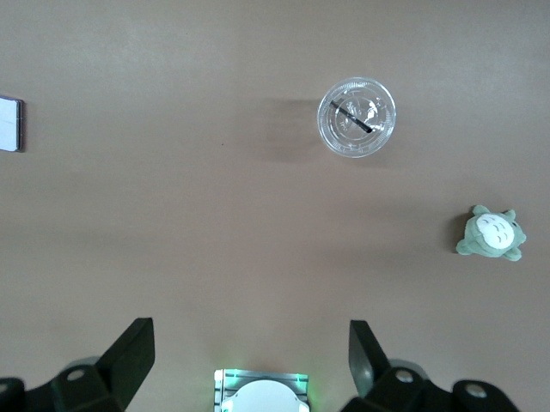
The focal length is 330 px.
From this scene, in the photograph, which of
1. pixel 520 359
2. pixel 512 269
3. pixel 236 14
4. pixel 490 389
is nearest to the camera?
pixel 490 389

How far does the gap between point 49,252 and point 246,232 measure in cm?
37.4

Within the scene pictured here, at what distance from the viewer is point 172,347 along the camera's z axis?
676mm

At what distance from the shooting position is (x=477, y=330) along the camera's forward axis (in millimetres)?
663

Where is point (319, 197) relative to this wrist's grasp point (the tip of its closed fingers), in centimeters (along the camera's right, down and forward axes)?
(8.5, -7.7, 42.5)

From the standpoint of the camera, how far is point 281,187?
23.01 inches

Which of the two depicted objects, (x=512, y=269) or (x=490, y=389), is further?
(x=512, y=269)

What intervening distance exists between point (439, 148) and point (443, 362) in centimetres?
44.5

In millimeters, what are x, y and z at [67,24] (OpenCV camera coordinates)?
(-326, -285, 513)

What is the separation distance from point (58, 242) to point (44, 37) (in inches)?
13.72

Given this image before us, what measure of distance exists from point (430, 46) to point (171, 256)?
568mm

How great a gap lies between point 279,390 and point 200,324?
0.209 metres

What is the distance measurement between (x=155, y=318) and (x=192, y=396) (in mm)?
203

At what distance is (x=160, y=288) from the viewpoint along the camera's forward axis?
2.098ft

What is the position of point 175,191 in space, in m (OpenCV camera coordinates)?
(-0.179, -0.027, 0.586)

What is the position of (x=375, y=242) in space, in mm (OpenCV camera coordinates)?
(182, 65, 612)

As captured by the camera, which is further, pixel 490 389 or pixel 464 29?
pixel 464 29

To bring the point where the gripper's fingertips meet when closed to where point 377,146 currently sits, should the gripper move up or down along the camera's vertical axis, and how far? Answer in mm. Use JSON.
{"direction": "up", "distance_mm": 138}

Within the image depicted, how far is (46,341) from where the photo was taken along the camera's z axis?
67.2 centimetres

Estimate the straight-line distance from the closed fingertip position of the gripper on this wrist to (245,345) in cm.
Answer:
55.9

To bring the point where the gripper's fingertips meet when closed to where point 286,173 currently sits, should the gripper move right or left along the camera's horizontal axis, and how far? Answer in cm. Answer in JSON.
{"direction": "right", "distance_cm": 2.7}

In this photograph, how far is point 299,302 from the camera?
2.121ft

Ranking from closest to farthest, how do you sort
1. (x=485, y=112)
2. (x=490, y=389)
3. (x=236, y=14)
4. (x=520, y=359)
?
1. (x=490, y=389)
2. (x=236, y=14)
3. (x=485, y=112)
4. (x=520, y=359)

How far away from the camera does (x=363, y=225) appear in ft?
1.980

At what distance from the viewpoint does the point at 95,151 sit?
0.566m

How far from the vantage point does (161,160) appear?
0.571 meters

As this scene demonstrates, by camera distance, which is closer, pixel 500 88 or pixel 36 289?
pixel 500 88
